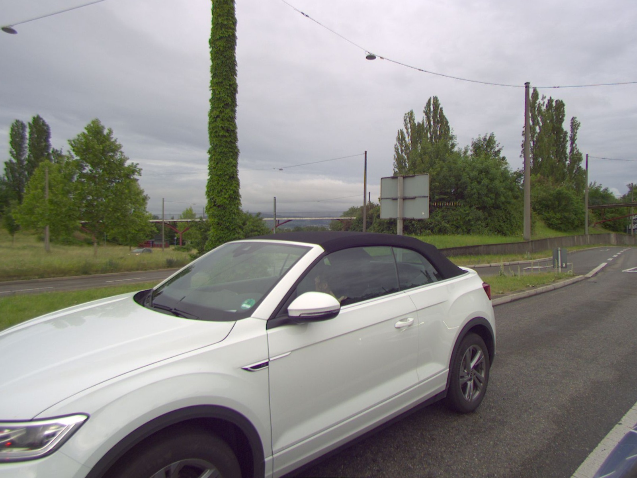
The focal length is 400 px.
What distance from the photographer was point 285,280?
3.91 meters

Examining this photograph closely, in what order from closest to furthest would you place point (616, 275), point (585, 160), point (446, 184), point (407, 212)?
point (407, 212) → point (616, 275) → point (446, 184) → point (585, 160)

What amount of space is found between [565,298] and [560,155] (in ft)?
265

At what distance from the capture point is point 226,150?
1427 cm

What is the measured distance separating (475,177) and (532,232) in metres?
7.32

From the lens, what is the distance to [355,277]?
4141 millimetres

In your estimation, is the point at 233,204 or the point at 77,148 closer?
the point at 233,204

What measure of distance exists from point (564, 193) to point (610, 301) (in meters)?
42.8

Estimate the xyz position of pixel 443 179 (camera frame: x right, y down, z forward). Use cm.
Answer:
(1058, -480, 3313)

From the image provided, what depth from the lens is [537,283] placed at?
1160cm

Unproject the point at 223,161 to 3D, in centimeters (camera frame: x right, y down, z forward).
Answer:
(-340, -269, 1423)

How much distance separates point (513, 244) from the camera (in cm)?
2579

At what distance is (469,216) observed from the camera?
3161cm

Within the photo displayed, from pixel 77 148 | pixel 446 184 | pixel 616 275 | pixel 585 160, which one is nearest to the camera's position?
pixel 616 275

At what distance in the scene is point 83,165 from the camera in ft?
98.8

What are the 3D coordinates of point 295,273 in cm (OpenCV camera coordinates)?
(-23, 33, 397)

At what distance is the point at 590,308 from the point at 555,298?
146 centimetres

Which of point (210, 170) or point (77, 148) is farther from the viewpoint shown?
point (77, 148)

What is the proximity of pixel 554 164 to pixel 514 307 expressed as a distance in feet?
258

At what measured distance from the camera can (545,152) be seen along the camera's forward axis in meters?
65.0

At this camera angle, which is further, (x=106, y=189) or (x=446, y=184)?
(x=446, y=184)

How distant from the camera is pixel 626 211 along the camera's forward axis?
74195 mm

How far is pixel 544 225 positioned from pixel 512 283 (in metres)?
38.1
